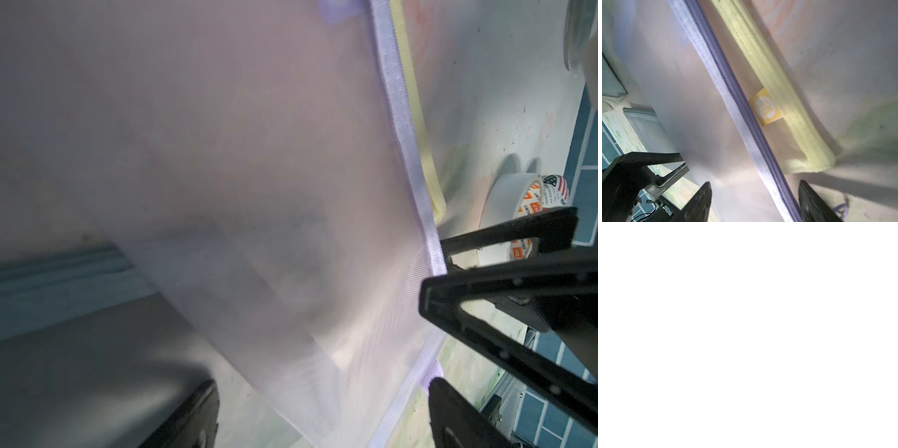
For alignment with the pencil pouch @ (245,155), would you move the gripper left or right? Use a full sentence.
=> The pencil pouch @ (245,155) is positioned to the gripper's left.
how far forward along the approach axis is the pencil pouch @ (245,155) relative to the finger tips
Use a full sentence.
=> In the gripper's forward direction, the gap from the tips to the pencil pouch @ (245,155) measures 23 mm.
